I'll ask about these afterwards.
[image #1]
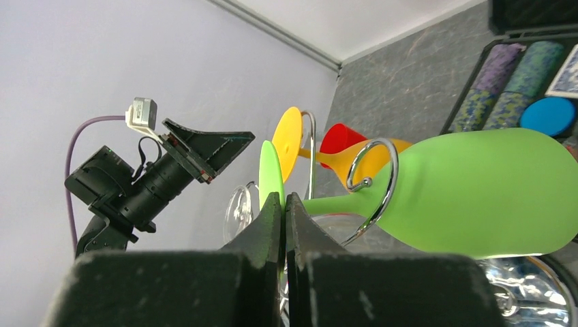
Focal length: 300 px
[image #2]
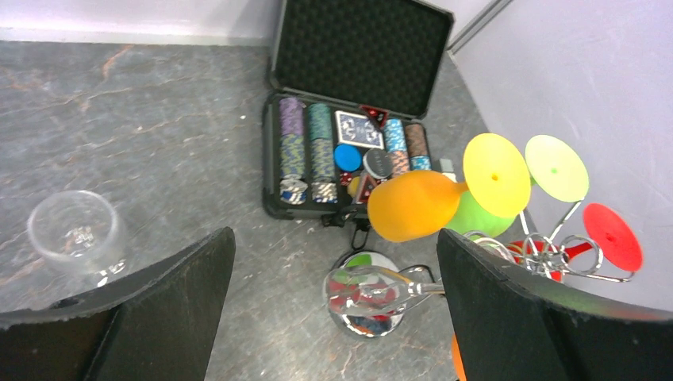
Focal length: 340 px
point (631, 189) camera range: 71.1cm
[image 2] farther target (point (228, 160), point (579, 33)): Point (579, 33)
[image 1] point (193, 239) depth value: 82.8cm
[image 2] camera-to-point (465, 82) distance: 93.2cm
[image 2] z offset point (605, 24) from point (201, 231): 19.9cm
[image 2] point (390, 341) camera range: 56.8cm
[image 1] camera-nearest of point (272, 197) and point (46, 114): Point (272, 197)
